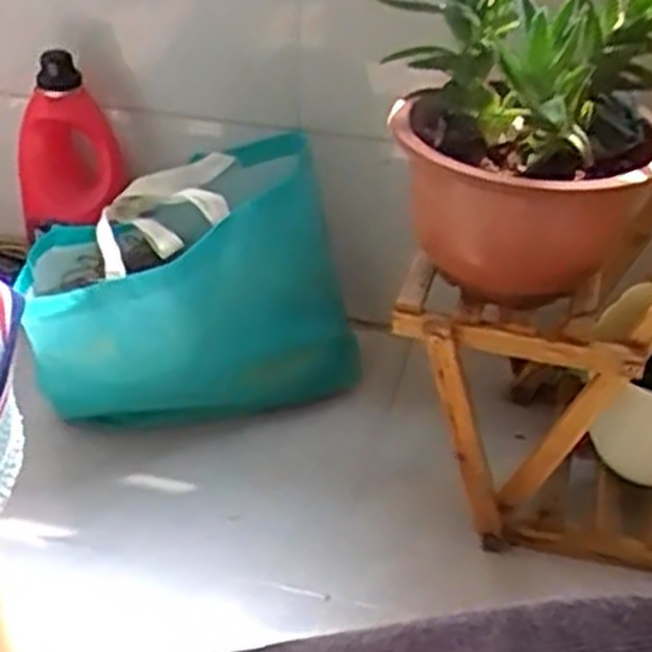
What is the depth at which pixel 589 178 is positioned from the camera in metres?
0.723

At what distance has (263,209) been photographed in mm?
1026

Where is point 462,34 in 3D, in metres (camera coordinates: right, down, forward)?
(0.110, -0.234, 0.807)

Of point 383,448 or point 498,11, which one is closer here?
point 498,11

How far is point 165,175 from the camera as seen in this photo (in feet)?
3.436

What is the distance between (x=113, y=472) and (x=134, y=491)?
30mm

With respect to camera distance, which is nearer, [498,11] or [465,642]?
[465,642]

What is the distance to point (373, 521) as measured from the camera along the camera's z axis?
0.989 m

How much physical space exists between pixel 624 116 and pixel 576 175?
0.180 m

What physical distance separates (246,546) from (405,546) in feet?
0.512

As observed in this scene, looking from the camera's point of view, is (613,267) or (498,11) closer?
(498,11)

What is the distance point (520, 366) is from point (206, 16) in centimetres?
66.0

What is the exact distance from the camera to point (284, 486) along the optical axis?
1036mm

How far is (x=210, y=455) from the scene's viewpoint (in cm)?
104.8

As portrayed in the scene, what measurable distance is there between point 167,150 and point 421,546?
0.539 meters

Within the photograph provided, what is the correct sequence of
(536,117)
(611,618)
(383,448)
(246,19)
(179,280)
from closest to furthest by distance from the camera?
(611,618), (536,117), (179,280), (383,448), (246,19)

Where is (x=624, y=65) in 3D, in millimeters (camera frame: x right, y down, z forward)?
(244, -212, 817)

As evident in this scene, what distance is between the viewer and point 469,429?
2.839ft

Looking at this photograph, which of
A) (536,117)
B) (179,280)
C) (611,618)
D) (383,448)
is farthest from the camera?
(383,448)

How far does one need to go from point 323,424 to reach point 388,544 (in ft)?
0.597

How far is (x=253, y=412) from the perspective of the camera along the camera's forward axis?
1.099 metres

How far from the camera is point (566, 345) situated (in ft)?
2.640

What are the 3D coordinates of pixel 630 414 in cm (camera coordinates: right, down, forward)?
(27.0, 7.8, 88.1)
